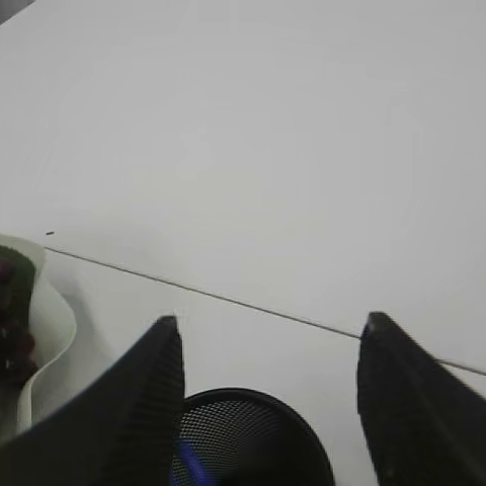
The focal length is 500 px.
Question: Quick one: fingertip distance to the holder @ (250, 439), in cm?
Answer: approximately 10.4 cm

